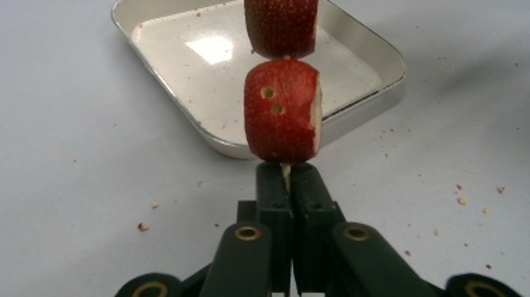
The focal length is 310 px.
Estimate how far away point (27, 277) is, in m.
0.113
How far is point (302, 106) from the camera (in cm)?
7.3
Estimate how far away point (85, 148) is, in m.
0.149
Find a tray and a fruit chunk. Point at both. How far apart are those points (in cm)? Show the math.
Tray: at (185, 33), depth ≈ 20.9 cm
Fruit chunk: at (282, 86), depth ≈ 7.4 cm
Difference in the image plane ≈ 9.0 cm
Depth difference = 20.9 - 7.4 = 13.5 cm
Distance = sqrt(difference in the image plane^2 + depth difference^2) = sqrt(9.0^2 + 13.5^2) = 16.2 cm
